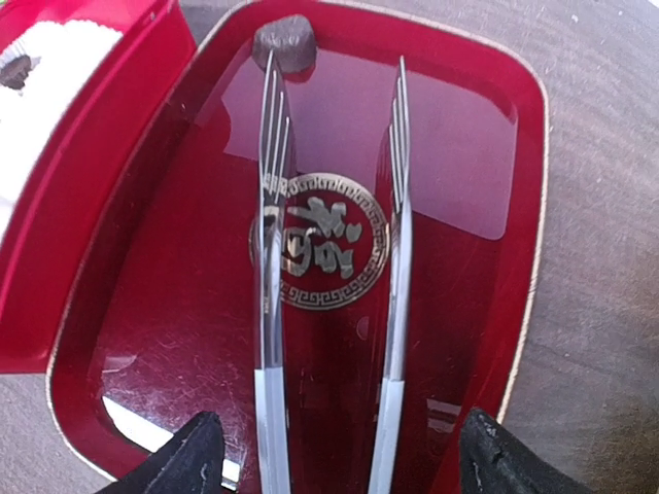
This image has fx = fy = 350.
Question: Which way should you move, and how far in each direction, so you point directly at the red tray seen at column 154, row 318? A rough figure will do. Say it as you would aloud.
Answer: three inches to the left and zero inches up

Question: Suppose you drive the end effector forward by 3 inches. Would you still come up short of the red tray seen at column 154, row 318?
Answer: no

